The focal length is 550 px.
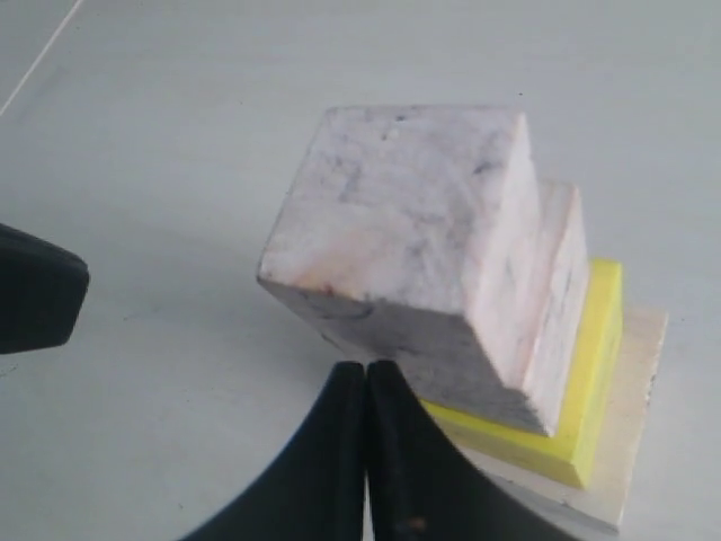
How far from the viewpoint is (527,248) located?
0.379 ft

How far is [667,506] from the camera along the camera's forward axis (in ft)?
0.815

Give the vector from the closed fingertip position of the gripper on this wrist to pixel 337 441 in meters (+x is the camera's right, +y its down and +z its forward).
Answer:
(-0.005, -0.004, -0.035)

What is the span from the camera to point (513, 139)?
0.319 ft

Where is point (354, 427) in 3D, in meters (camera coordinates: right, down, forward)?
(-0.001, 0.029, 0.090)

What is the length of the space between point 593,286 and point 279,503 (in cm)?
12.8

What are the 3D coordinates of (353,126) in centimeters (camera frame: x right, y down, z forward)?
(-0.1, -2.5, 11.3)

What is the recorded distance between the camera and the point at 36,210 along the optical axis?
0.541m

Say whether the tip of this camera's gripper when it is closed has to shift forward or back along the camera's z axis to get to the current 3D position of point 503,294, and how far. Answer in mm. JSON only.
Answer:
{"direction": "back", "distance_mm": 18}

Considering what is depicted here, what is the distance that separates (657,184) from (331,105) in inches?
9.58

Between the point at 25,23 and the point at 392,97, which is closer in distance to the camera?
the point at 392,97

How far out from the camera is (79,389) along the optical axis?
1.370 ft

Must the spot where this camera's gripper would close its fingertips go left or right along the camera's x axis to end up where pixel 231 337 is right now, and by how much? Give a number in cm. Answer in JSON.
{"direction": "left", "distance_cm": 9.0}

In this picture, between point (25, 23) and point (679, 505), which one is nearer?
point (679, 505)

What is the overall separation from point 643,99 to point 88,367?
0.428 meters

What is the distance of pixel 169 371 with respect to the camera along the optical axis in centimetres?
39.2

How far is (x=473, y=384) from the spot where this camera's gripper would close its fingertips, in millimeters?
25

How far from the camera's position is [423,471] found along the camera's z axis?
0.249ft

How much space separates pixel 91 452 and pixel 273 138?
26.7cm

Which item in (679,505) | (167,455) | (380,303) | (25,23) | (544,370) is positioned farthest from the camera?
(25,23)

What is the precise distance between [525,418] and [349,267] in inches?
2.82

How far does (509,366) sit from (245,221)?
0.337m

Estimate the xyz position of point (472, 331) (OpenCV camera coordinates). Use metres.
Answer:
(0.019, 0.014, 0.091)

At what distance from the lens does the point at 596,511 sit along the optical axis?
0.627 feet

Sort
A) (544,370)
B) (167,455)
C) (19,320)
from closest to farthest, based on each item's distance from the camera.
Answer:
(544,370) < (19,320) < (167,455)

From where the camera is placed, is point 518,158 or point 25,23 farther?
point 25,23

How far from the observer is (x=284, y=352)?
0.362m
